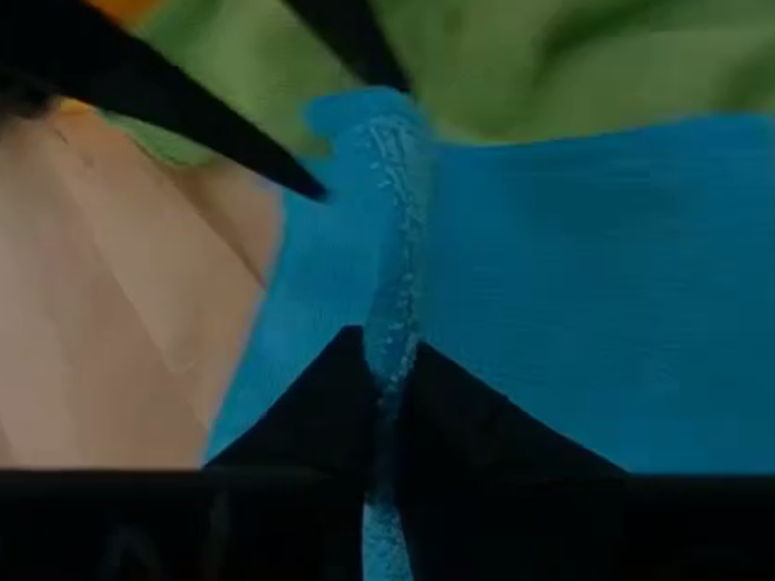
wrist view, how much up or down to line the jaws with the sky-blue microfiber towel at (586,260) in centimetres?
0.9 up
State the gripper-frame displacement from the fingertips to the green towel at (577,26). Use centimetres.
5.3 to the right, 5.9 up, 6.8 forward
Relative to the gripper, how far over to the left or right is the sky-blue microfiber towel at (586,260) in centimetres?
4.7 to the right
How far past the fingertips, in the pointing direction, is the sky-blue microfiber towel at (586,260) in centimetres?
2.8
